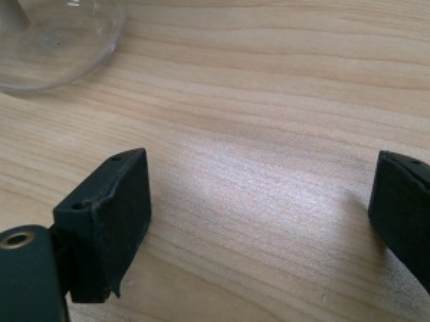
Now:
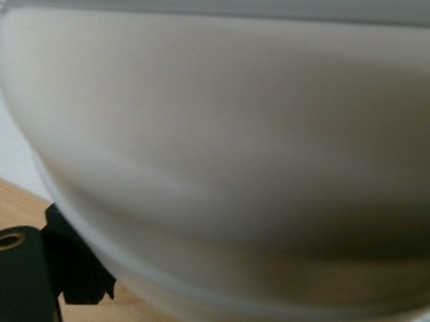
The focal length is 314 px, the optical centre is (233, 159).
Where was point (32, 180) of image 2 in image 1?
out of view
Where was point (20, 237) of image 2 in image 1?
on the gripper
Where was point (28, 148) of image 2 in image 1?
out of view
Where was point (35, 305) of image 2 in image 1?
on the gripper
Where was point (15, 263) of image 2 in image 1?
on the gripper
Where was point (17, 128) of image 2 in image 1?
out of view
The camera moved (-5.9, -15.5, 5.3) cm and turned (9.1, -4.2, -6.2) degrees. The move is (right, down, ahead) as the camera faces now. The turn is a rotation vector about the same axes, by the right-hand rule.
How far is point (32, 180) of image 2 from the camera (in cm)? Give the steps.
Match in image 1: out of view, so can't triangulate
Depth ≈ 16.2 cm
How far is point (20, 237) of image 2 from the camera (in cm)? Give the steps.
Match in image 1: it moves with the camera, so can't triangulate
Depth ≈ 6.8 cm
